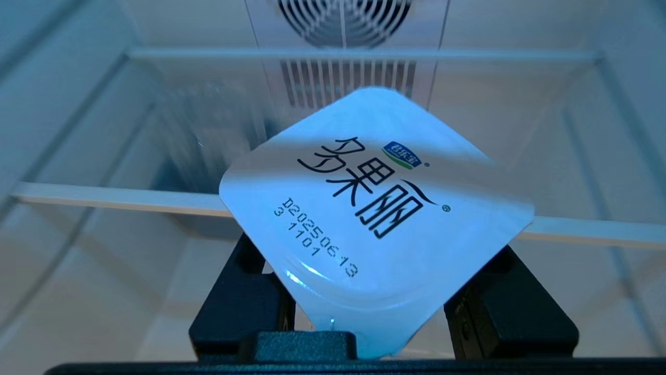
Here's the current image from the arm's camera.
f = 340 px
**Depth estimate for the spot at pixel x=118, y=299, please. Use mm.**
229

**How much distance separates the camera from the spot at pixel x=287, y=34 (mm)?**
235

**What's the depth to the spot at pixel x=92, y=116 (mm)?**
231

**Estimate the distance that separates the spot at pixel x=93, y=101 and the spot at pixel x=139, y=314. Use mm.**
155

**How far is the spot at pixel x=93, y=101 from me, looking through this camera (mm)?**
231

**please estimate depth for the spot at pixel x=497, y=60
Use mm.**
220

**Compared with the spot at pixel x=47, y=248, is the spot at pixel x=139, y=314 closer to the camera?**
No

